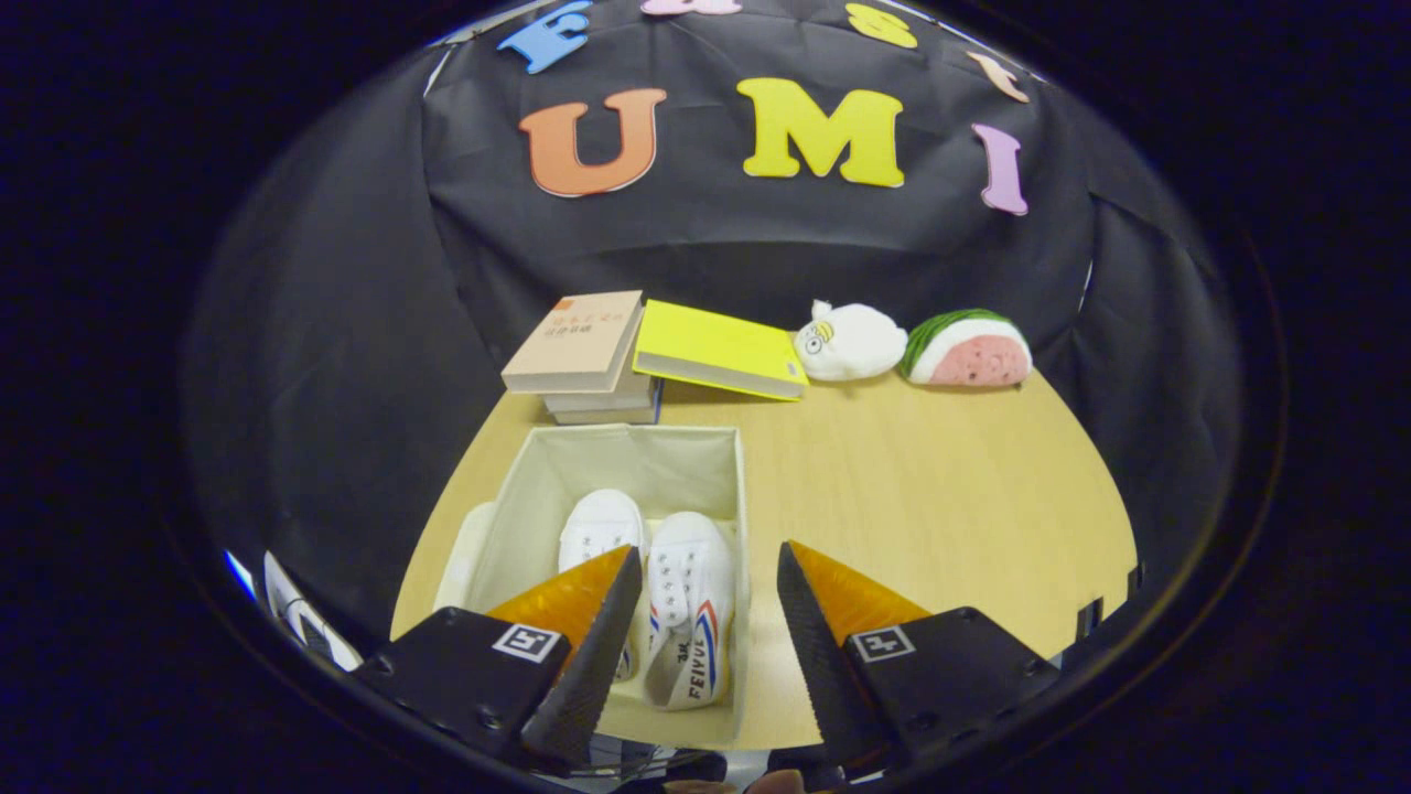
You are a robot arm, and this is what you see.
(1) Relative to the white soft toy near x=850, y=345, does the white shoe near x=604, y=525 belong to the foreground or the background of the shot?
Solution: the foreground
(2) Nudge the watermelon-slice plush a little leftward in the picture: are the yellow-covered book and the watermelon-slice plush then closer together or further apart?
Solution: closer together
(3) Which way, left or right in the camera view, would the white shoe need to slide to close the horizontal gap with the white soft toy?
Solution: right
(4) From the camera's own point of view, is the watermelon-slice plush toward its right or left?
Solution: right
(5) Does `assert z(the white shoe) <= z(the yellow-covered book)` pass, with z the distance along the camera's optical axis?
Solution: yes
